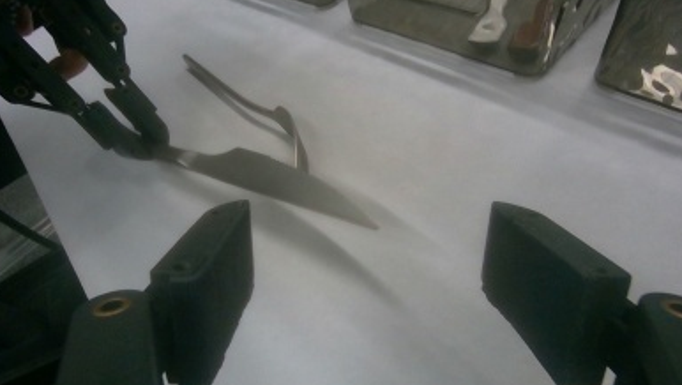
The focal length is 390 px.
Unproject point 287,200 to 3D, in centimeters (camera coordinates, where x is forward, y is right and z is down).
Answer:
(21.0, -3.0, 0.4)

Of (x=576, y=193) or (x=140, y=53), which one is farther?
(x=140, y=53)

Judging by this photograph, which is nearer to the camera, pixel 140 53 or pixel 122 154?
pixel 122 154

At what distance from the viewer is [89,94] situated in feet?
1.071

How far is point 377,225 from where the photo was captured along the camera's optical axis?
188mm

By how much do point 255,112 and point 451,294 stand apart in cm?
17.4

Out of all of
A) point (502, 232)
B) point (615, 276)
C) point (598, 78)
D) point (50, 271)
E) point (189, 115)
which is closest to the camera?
point (615, 276)

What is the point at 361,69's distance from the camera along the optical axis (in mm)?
260

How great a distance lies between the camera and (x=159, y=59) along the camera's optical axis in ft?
1.091

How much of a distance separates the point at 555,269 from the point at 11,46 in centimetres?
23.5

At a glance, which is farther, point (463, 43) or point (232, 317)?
point (463, 43)

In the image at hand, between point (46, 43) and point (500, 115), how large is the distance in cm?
44.2

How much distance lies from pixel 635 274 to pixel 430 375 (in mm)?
88

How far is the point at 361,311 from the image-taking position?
165 mm

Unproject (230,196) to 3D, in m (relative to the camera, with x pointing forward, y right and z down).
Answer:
(0.221, -0.064, 0.003)

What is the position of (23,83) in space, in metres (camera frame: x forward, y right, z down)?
(0.184, -0.155, -0.053)

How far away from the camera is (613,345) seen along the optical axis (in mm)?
68

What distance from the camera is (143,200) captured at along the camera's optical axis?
0.236 metres

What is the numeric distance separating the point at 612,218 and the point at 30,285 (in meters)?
0.406

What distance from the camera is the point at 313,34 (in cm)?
29.8

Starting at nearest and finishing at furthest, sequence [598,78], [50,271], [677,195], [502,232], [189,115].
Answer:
1. [502,232]
2. [677,195]
3. [598,78]
4. [189,115]
5. [50,271]

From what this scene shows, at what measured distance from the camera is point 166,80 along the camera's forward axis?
0.310m
